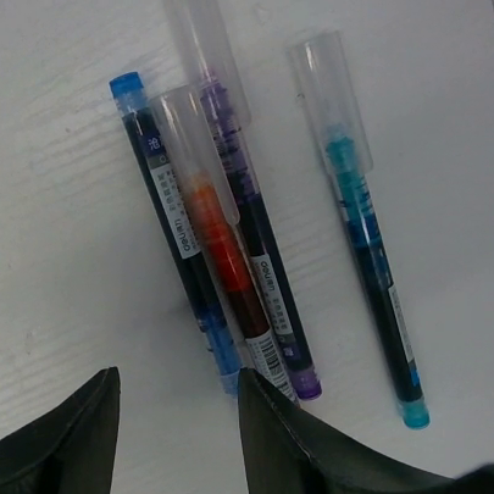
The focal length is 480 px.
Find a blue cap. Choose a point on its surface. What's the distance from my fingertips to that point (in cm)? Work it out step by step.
Where the fingertips would meet: pixel (177, 357), depth: about 14.9 cm
Blue cap: pixel (127, 87), depth: about 14.4 cm
Ahead = object depth - fingertip depth = 14.4 - 14.9 = -0.5 cm
Right of the fingertips: about -1.5 cm
Down from the fingertips: about -8.2 cm
Straight-line distance = sqrt(ahead^2 + right^2 + down^2) = sqrt((-0.5)^2 + (-1.5)^2 + (-8.2)^2) = 8.4 cm
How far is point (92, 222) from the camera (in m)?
0.16
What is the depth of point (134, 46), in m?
0.14
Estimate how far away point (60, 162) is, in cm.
15.5
